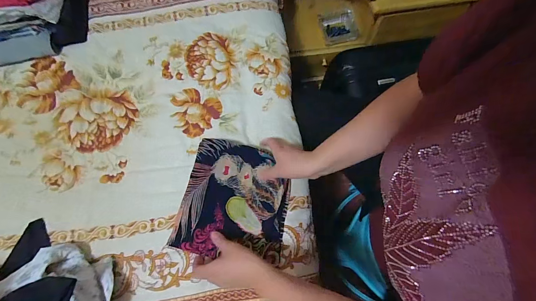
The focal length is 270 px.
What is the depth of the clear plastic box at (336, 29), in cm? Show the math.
Endpoints: (321, 30), (356, 23)
Physical size: about 10.9 cm
Apparent size = sqrt((356 - 321)^2 + (30 - 23)^2) = 36 px
Distance = focal length * physical size / apparent size = 270 * 10.9 / 36 = 81.8 cm
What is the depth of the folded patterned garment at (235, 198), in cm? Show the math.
Endpoints: (247, 144), (214, 258)
Physical size: about 21.8 cm
Apparent size = sqrt((247 - 214)^2 + (258 - 144)^2) = 119 px
Distance = focal length * physical size / apparent size = 270 * 21.8 / 119 = 49.5 cm
